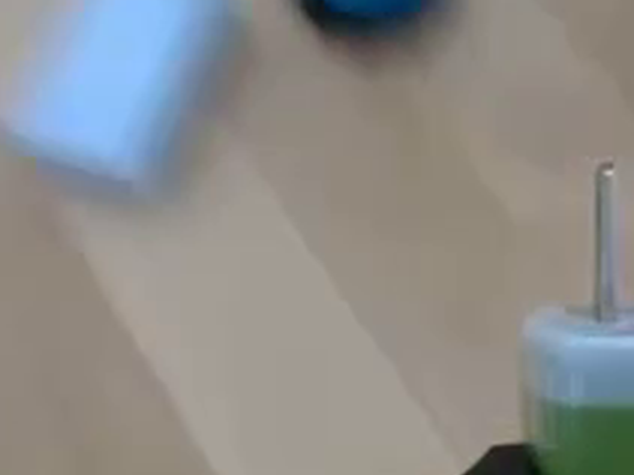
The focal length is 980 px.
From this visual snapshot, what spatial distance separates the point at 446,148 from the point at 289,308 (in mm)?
62

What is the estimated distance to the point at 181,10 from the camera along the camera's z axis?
0.283m

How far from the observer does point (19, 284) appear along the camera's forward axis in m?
0.268

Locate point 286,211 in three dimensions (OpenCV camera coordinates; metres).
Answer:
(-0.006, -0.006, 0.268)

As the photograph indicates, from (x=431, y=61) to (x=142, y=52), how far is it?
7.7 cm

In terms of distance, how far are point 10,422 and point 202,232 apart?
6.4 cm

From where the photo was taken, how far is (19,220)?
0.909ft

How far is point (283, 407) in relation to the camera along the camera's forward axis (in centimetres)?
24.2

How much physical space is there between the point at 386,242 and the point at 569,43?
0.084 metres

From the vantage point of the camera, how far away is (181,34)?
10.99 inches

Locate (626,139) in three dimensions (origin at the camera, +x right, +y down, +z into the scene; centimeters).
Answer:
(8.6, -2.8, 26.6)

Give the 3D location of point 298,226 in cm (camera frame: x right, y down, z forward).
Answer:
(-0.3, -0.2, 26.6)

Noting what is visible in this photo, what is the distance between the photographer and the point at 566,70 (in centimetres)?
28.0

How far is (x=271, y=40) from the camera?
0.971ft

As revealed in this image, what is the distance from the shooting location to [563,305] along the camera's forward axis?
24.5 centimetres

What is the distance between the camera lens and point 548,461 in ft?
0.311
